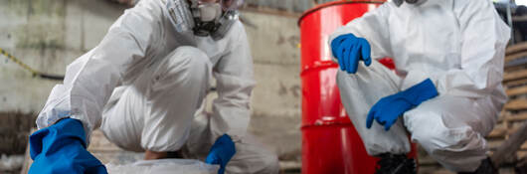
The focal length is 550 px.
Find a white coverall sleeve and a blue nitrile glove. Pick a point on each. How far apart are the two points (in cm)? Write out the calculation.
White coverall sleeve: pixel (234, 86), depth ≈ 219.7 cm
Blue nitrile glove: pixel (400, 103), depth ≈ 199.1 cm
Gap across the image ≈ 62.0 cm
Depth gap = 219.7 - 199.1 = 20.6 cm
Total distance = √(gap across the image² + depth gap²) = √(62.0² + 20.6²) = 65.3 cm
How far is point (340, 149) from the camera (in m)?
2.516
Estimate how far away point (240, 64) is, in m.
2.257
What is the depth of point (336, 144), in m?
2.533
